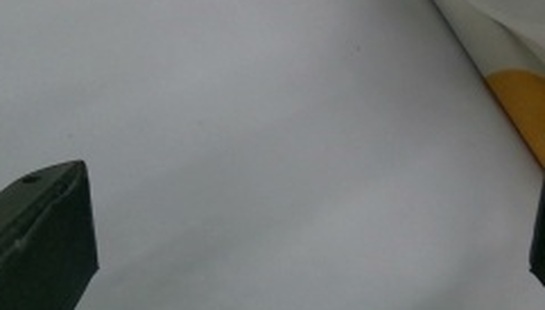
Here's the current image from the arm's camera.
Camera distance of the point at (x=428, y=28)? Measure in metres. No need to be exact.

roughly 0.20m

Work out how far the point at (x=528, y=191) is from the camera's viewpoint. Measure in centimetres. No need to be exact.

roughly 18cm

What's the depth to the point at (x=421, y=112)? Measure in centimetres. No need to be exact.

roughly 18cm

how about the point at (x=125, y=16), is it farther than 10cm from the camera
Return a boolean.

true

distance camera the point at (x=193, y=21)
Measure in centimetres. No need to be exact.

roughly 17cm

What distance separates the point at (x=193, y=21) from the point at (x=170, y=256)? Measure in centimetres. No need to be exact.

roughly 8cm

